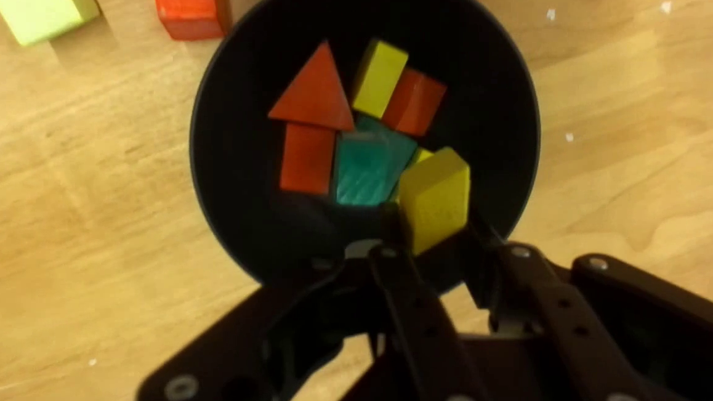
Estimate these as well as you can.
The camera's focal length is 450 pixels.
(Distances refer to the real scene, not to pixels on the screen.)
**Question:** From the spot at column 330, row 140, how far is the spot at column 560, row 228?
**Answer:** 18.1 cm.

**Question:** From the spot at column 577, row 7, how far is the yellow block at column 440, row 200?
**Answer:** 20.6 cm.

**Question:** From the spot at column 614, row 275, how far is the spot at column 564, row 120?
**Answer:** 20.1 cm.

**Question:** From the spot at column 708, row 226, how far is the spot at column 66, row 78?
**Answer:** 43.3 cm.

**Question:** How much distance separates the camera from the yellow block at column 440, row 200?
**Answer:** 13.7 cm.

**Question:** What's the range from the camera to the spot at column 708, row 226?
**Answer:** 32.7 cm.

